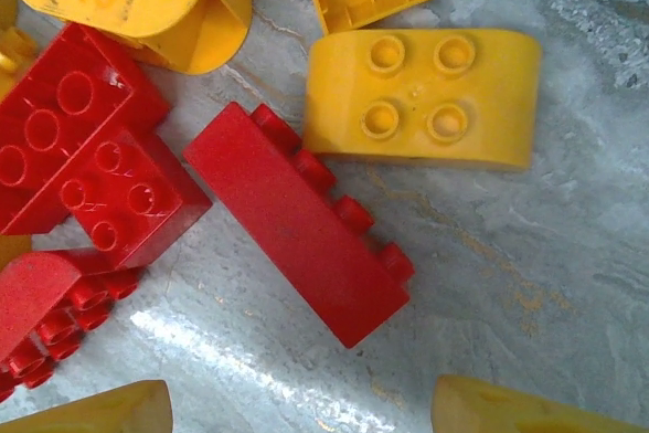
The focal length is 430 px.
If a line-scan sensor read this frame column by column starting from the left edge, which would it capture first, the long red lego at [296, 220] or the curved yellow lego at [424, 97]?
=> The long red lego
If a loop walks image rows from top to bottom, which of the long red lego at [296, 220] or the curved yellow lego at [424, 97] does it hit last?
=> The long red lego
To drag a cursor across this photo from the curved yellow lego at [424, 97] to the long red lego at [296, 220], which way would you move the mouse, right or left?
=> Left
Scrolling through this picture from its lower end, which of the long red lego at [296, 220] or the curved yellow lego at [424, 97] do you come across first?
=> The long red lego
